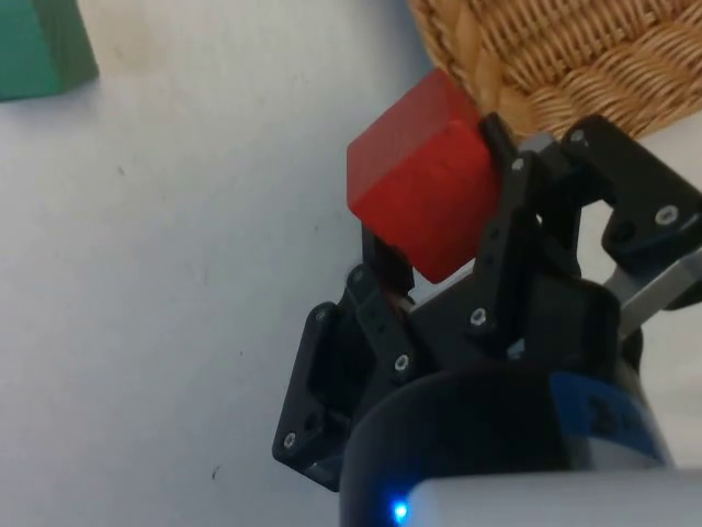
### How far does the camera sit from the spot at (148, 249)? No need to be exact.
43 cm.

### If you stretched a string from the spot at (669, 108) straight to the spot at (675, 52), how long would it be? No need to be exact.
4 cm.

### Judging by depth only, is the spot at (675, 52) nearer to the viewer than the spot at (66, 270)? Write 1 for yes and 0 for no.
1

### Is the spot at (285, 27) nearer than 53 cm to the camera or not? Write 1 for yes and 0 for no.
1

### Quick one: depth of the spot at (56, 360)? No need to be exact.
48 cm.

